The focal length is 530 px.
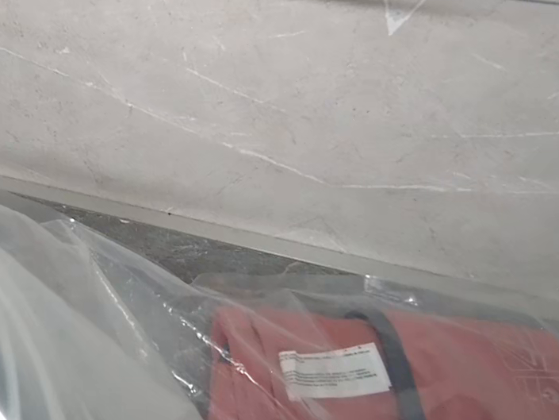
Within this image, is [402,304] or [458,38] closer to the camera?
[458,38]

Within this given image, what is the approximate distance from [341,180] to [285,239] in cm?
8.0

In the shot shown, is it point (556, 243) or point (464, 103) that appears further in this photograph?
point (556, 243)

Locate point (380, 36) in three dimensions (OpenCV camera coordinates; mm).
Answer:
(64, -115, 427)

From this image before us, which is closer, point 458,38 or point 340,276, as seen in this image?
point 458,38

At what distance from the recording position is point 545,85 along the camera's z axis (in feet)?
1.470

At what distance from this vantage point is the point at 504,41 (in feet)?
1.407

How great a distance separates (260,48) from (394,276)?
24.1 centimetres

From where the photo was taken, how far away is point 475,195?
510 millimetres

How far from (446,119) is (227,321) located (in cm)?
22.0

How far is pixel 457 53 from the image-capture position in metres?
0.435

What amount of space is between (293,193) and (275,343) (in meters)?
0.133

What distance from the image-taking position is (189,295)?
46.5cm

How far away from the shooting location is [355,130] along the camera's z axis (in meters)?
0.476

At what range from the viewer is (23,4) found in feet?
1.344

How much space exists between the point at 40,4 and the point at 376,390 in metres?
0.390

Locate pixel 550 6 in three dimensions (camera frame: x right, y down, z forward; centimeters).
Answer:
(15.8, -11.9, 41.4)

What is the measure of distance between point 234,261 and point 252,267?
1.7 centimetres

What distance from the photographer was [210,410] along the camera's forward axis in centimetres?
39.9

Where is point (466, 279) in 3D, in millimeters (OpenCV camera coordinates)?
(157, 60, 568)

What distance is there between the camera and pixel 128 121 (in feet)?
1.565
